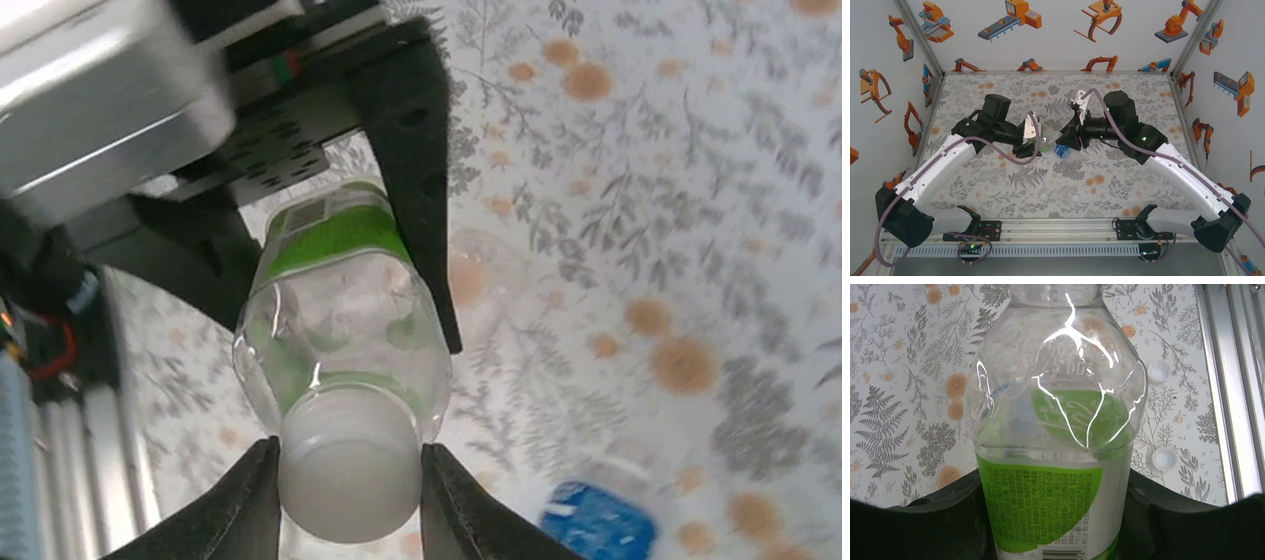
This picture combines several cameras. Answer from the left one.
The forward offset of the green bottle at [339, 317] from the gripper's fingertips along the gripper's axis is 1.6in.
Right now, the white cap at [350, 487] is 0.4in from the gripper tips.
